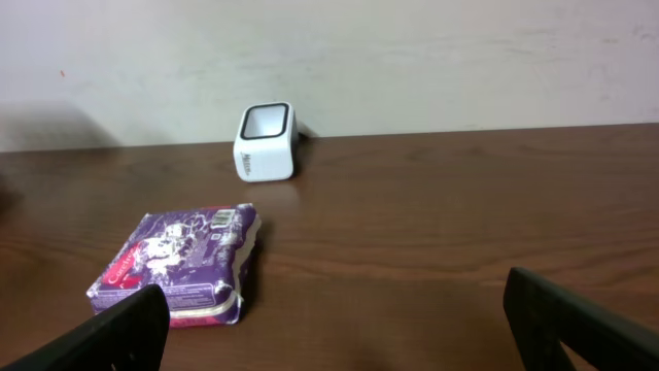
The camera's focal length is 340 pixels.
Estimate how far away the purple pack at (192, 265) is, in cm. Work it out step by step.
Actual span ≈ 12.5 cm
Opposite edges: (105, 270), (247, 263)
Span in the image = √((247 - 105)² + (270 - 263)²) = 142 px
Distance = focal length × actual span / span in the image = 340 × 12.5 / 142 = 29.9 cm
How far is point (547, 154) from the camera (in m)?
0.48
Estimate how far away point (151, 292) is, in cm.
9.0
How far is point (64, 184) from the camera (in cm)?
60.8
